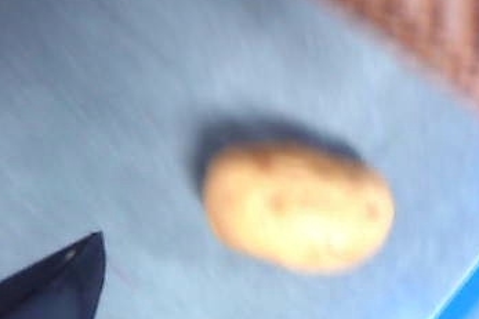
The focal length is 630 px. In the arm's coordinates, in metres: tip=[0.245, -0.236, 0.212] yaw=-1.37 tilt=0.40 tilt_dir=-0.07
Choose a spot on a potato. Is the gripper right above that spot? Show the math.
Potato: pixel (297, 207)
Where the gripper would land: (280, 191)
Gap right in the image ≈ 0.008 m
Gap up in the image ≈ -0.008 m
Image right, in the arm's axes = (cos(yaw), sin(yaw)) = (cos(-1.37), sin(-1.37)) = (0.199, -0.980)
Image up, in the arm's axes = (-sin(yaw), cos(yaw)) = (0.980, 0.199)
Move = gap right × image right + gap up × image up = 0.008 × (0.199, -0.980) + (-0.008) × (0.980, 0.199) = (-0.006, -0.009) m
New position = tip + move = (0.245, -0.236) + (-0.006, -0.009) = (0.239, -0.245) m
Distance to move = √((-0.006)² + (-0.009)²) = 0.011 m
Lined up (within 0.02 m)? 0.011 < 0.02, so yes
